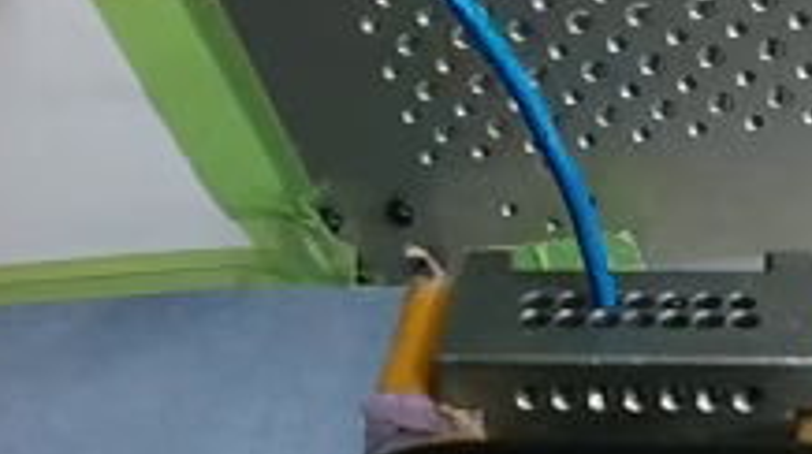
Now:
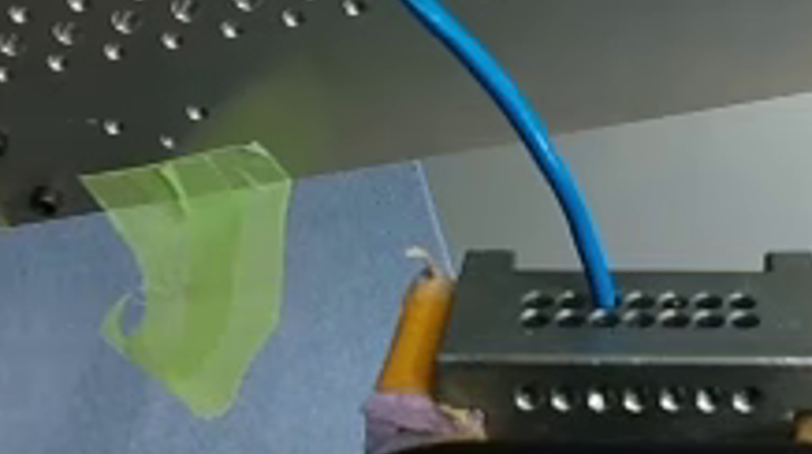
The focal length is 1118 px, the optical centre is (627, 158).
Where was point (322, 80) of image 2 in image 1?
[704, 181]
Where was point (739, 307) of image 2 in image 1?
on the gripper
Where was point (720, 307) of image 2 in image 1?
on the gripper
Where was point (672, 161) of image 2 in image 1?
out of view
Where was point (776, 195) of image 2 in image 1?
out of view
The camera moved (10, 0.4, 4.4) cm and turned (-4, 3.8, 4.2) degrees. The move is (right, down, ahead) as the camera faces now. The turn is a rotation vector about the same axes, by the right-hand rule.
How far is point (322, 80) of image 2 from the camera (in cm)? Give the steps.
Same point in image 1: (704, 181)
Lens distortion: small
Corrected for the turn = (704, 181) rotated by (4, -3.8, -4.2) degrees = (628, 100)
Parallax in x = 628 - 322 = 306 px
Pixels from centre = 628 - 627 = 1 px
Depth = (focal length * move right - pixels from centre * move ahead) / parallax = (1118 * 10 - 1 * 4.4) / 306 = (11180 - 4.4) / 306 = 11175.6 / 306 = 36.5 cm
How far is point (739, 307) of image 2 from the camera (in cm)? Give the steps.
Same point in image 1: it moves with the camera, so can't triangulate
Depth ≈ 12.1 cm
